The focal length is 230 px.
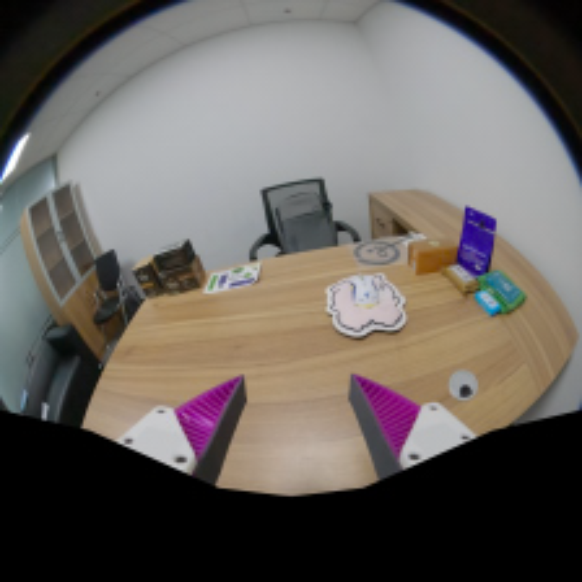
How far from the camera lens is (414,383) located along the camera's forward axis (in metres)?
0.340

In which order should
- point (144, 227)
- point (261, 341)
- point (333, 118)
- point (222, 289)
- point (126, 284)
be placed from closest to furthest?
point (261, 341)
point (222, 289)
point (333, 118)
point (144, 227)
point (126, 284)

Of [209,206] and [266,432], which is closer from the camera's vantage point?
[266,432]

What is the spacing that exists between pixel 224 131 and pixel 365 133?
110.0cm

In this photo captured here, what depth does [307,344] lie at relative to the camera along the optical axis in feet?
1.565

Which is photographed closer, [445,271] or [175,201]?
[445,271]

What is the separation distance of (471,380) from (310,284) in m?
0.496

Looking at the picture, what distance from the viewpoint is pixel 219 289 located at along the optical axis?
732 mm

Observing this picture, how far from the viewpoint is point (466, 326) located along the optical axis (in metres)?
0.397

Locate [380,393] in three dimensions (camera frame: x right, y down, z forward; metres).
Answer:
(0.053, 0.062, 0.119)

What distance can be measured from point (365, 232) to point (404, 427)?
6.525 ft

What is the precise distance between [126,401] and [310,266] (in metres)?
0.690

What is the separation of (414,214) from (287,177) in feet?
3.519

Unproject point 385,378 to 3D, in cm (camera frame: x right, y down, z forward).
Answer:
(17.2, 15.9, 36.8)

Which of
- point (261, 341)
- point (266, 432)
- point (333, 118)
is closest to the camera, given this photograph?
point (266, 432)

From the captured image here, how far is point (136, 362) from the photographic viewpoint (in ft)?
1.690

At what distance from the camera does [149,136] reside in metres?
1.334

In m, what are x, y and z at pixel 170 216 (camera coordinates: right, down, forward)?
(-1.114, -0.675, 1.801)

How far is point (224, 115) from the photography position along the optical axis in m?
1.323

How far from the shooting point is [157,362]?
1.663 ft

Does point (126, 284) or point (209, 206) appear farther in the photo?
point (126, 284)

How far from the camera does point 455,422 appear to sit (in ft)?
0.222

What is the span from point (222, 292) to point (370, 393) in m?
0.662
